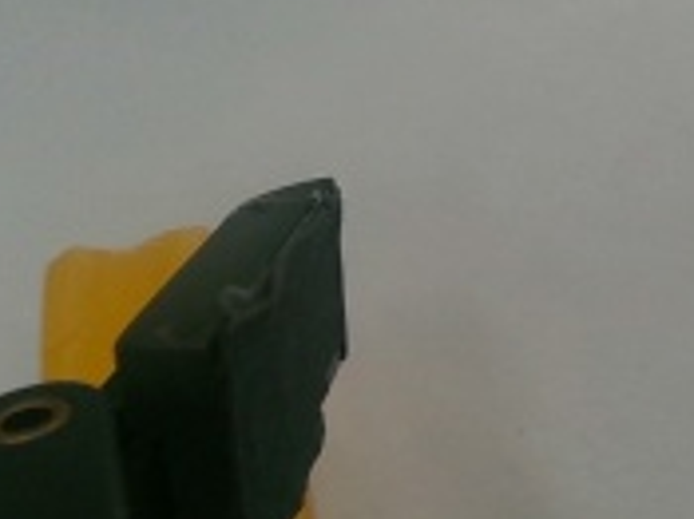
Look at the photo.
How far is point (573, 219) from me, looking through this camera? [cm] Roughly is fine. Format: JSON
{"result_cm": 22}
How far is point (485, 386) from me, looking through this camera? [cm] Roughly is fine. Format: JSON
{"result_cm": 21}
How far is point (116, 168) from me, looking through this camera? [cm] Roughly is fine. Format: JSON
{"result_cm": 25}
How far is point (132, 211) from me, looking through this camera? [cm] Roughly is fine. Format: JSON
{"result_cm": 24}
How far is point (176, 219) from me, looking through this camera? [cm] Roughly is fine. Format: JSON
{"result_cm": 24}
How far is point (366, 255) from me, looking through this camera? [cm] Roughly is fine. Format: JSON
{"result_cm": 23}
